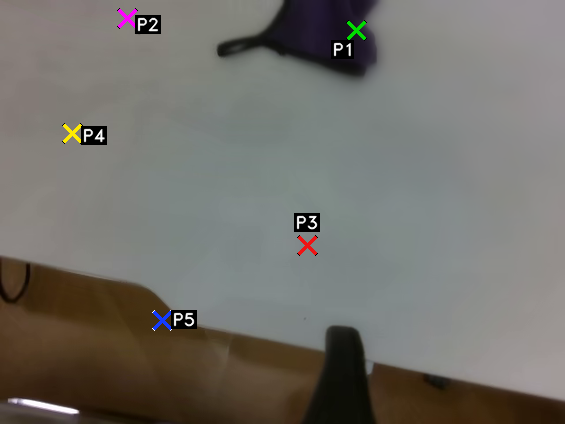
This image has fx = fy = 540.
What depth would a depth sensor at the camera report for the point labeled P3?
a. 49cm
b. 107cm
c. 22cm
a
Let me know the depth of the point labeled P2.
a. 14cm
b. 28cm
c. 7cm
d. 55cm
d
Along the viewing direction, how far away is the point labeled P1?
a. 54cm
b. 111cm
a
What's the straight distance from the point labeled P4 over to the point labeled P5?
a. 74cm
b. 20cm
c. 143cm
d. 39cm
d
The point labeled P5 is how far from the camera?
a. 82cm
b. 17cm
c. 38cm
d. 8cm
a
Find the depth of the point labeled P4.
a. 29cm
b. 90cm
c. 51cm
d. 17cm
c
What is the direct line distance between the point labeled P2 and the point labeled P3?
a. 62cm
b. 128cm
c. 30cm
c
